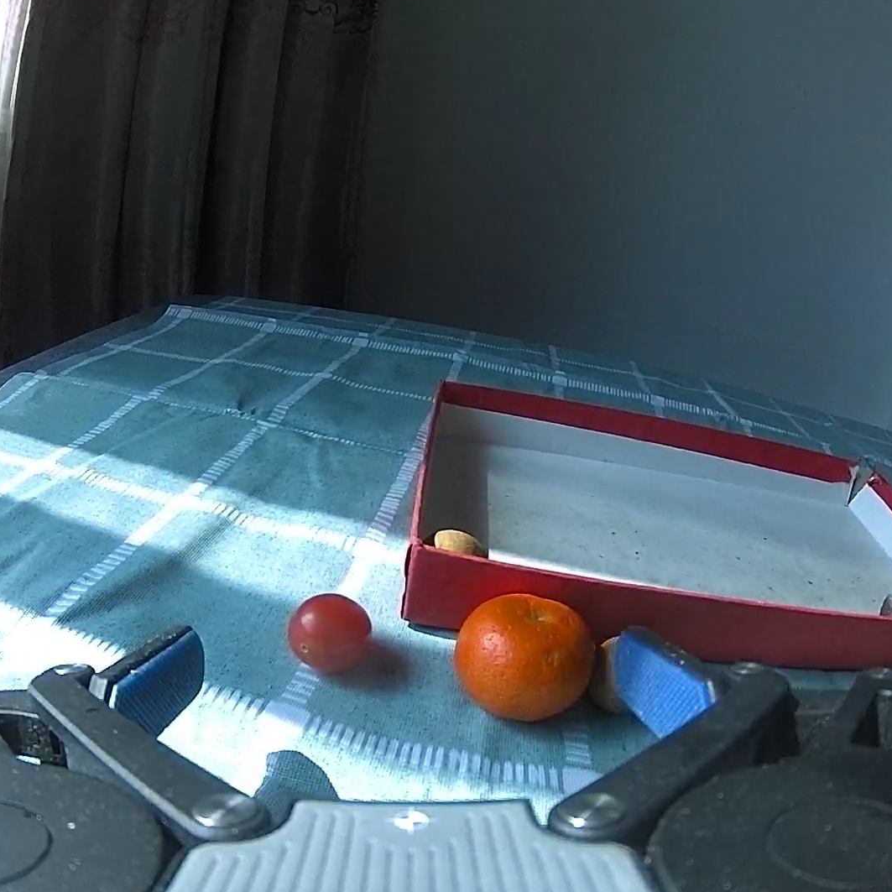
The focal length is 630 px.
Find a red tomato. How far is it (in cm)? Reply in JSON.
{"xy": [331, 629], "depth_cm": 19.0}
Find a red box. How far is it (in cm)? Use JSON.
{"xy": [741, 546], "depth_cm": 30.6}
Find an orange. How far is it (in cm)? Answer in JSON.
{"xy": [521, 649], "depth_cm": 17.7}
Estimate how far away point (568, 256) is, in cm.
116.5
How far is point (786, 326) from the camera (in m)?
1.023
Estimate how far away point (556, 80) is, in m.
1.039
